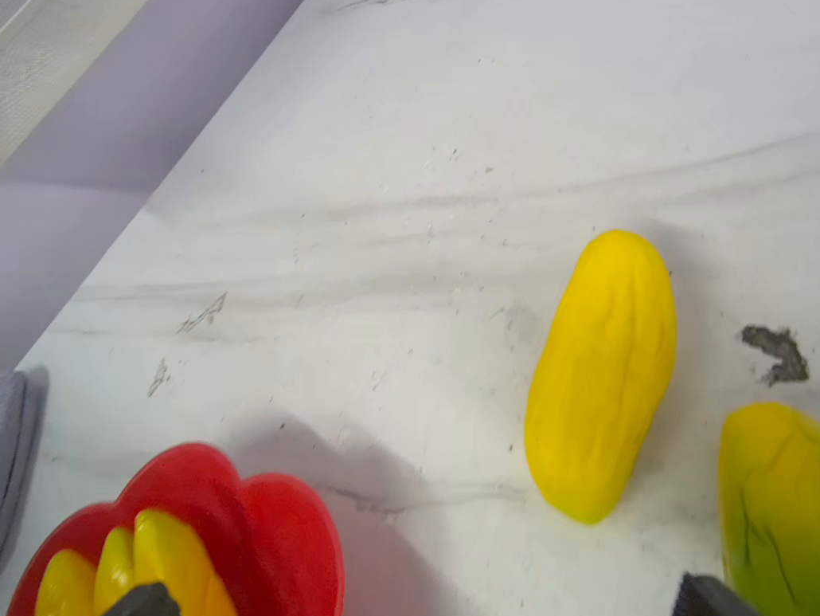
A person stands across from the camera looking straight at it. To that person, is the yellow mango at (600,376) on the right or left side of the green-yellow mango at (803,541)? right
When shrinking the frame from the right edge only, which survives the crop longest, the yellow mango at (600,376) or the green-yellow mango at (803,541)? the yellow mango
